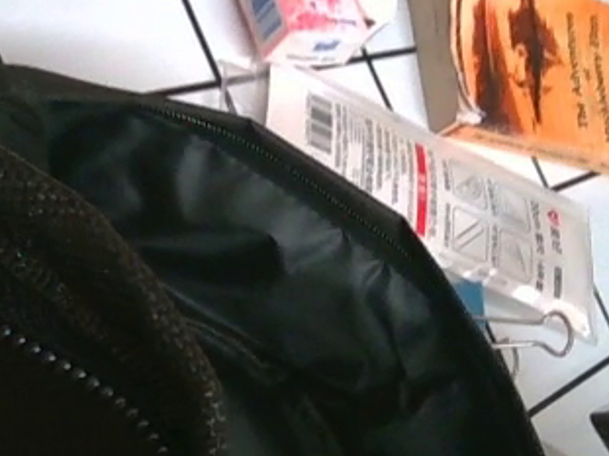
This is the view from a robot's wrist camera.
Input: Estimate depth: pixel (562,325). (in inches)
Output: roughly 17.6 in
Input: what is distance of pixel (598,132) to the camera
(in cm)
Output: roughly 49.7 cm
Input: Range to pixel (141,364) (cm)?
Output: roughly 7.6 cm
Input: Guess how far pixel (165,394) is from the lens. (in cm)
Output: roughly 7.4 cm
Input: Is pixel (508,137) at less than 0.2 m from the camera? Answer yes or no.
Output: no
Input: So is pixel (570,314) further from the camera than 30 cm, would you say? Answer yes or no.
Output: yes
